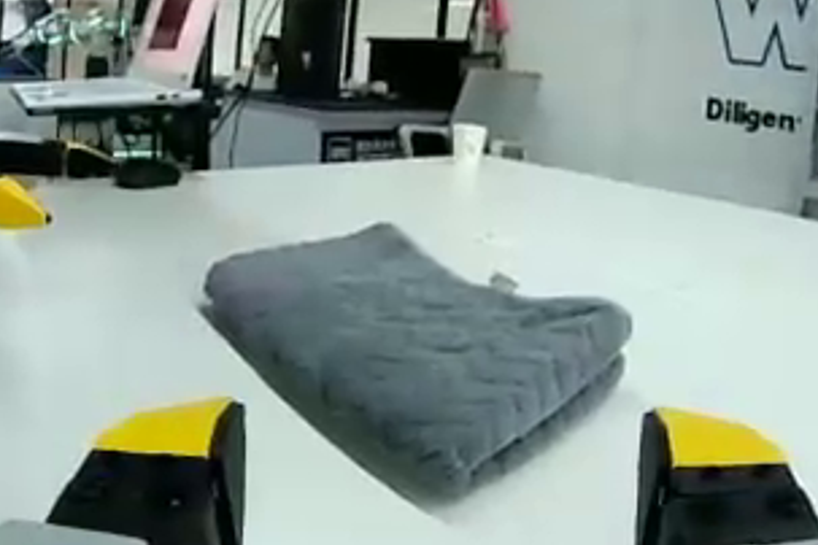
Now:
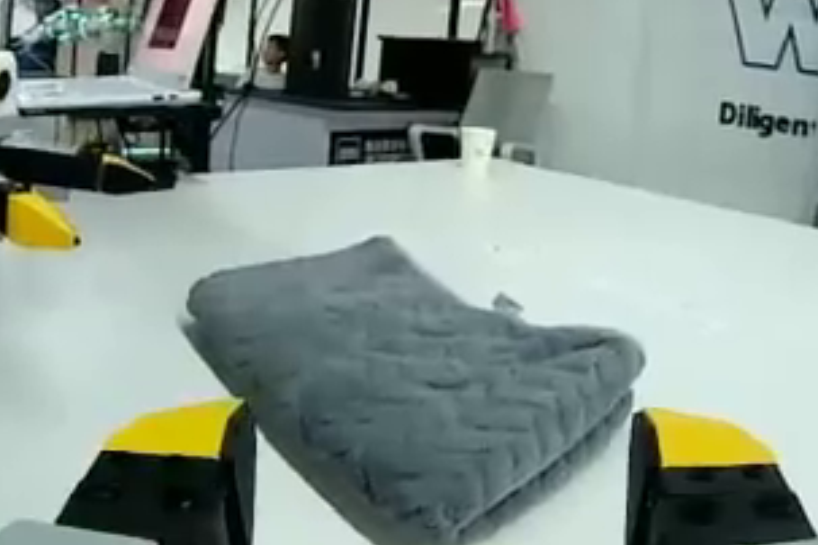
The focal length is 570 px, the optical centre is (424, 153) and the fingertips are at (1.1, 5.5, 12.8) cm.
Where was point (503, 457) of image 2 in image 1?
[507, 407]
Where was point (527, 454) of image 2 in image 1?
[529, 405]
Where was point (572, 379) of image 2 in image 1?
[567, 341]
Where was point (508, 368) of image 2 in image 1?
[508, 333]
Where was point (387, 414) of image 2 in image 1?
[400, 371]
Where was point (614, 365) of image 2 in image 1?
[604, 329]
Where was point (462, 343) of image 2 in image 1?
[465, 314]
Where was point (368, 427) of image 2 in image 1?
[383, 383]
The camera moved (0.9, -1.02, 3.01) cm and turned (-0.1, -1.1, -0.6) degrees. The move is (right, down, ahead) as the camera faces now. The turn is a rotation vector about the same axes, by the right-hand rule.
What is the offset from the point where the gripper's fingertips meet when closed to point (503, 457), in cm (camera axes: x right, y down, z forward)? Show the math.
In image 1: (507, 407)
Lens distortion: too large to triangulate
Depth by eye ≈ 21.4 cm
Right of the camera ≈ 3.3 cm
Down from the camera ≈ 12.8 cm
Offset = (right, down, depth) − fingertips = (3.3, 12.8, 21.4) − (1.1, 5.5, 12.8) = (2.2, 7.3, 8.6) cm
Is that point where the fingertips would close? no
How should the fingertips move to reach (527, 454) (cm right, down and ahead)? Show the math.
In image 1: (529, 405)
Lens distortion: too large to triangulate
Depth by eye ≈ 21.7 cm
Right of the camera ≈ 4.4 cm
Down from the camera ≈ 12.9 cm
Offset = (right, down, depth) − fingertips = (4.4, 12.9, 21.7) − (1.1, 5.5, 12.8) = (3.3, 7.4, 8.9) cm
Is that point where the fingertips would close? no
